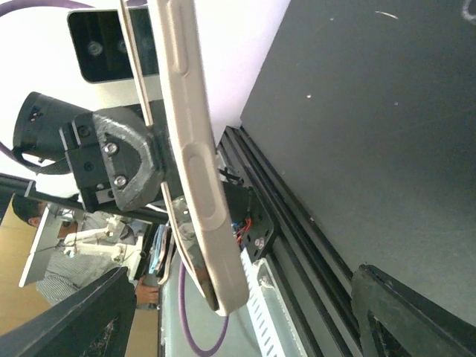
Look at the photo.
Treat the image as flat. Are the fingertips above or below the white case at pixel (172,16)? In the image, the fingertips are below the white case at pixel (172,16).
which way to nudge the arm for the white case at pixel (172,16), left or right Hmm, left.
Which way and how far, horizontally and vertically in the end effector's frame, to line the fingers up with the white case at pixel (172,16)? Move the gripper 19 millimeters left and 77 millimeters up.
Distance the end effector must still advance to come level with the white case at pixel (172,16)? 16 millimeters forward.
